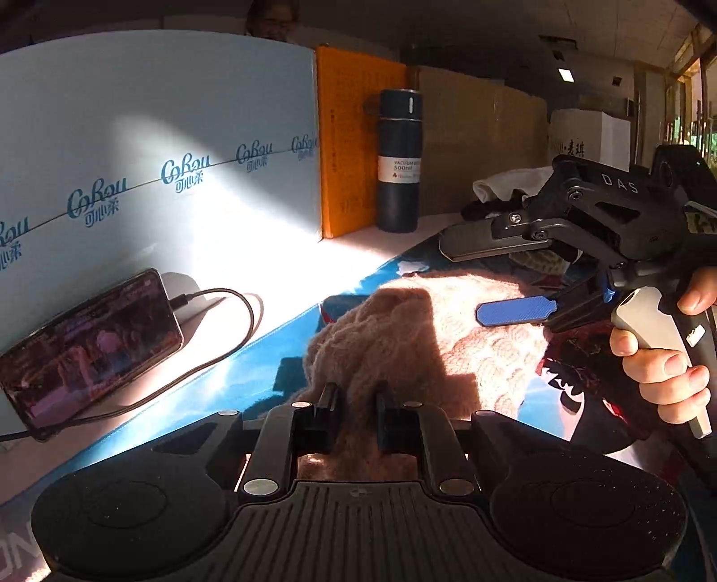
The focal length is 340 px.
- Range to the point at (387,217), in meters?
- The point at (387,217) sits about 0.50 m away.
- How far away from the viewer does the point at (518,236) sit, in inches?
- Around 5 in.
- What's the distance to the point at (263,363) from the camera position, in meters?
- Roughly 0.24 m from the viewpoint.
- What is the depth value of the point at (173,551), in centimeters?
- Its depth is about 4 cm.
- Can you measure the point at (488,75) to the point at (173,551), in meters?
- roughly 6.27 m
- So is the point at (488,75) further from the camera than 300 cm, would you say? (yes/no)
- Yes
